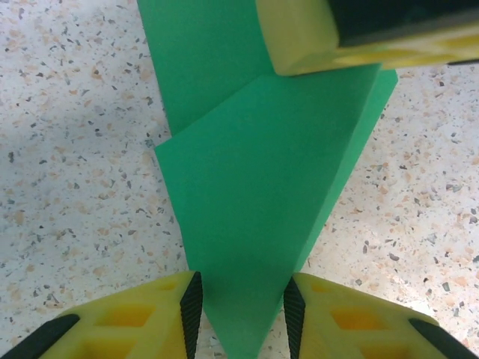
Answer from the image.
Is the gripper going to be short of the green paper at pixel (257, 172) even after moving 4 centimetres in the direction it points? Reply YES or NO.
NO
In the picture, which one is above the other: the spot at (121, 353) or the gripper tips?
the gripper tips
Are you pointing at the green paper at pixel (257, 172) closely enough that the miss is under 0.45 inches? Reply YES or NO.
NO
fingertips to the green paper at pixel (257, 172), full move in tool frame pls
right 0.5 centimetres; up 2.7 centimetres; forward 2.8 centimetres
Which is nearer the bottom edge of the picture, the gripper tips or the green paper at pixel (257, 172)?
the gripper tips
